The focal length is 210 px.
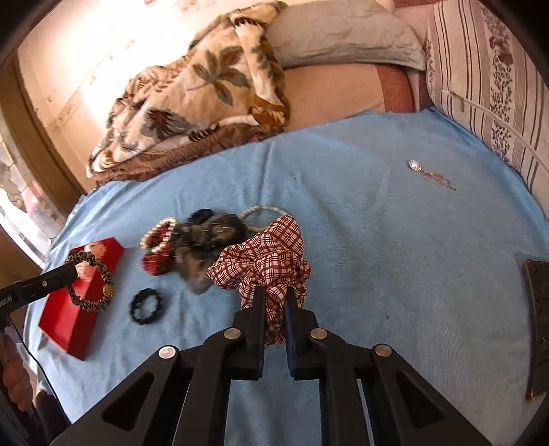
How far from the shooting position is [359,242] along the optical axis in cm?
20.7

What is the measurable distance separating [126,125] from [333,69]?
601 millimetres

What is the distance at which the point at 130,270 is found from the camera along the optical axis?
11.47 inches

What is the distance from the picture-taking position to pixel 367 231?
210 mm

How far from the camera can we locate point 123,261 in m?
0.31

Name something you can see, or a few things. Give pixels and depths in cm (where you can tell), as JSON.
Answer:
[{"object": "small pendant chain", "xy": [432, 175]}, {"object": "black hair tie", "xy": [148, 306]}, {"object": "red plaid scrunchie", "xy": [268, 257], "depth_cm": 12.6}, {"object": "red tray", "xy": [74, 326]}]

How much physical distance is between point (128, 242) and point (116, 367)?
0.819 feet

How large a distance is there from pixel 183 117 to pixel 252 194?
0.29 meters

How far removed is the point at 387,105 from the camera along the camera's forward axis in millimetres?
389

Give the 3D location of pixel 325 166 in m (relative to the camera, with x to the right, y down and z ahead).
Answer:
(0.085, -0.109, 0.307)

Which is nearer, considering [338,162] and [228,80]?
[338,162]

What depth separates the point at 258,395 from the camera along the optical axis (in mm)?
137

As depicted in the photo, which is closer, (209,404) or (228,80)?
(209,404)

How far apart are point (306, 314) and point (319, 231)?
0.15m

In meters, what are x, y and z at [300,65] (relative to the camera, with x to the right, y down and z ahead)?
(0.067, -0.393, 0.359)

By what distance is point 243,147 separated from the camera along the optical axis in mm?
452

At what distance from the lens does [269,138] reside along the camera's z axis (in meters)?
0.45

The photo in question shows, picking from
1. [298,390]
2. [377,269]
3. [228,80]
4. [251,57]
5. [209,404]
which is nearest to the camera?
[209,404]
